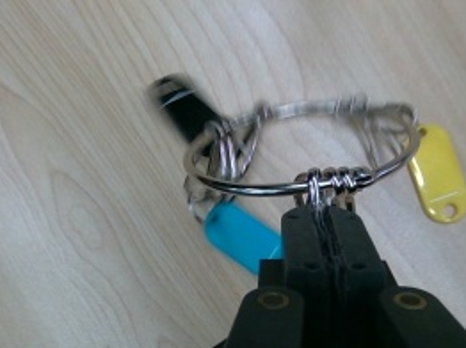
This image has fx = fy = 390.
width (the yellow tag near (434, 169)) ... 23 mm
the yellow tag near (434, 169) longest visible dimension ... 47 mm
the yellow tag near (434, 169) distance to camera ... 182 mm
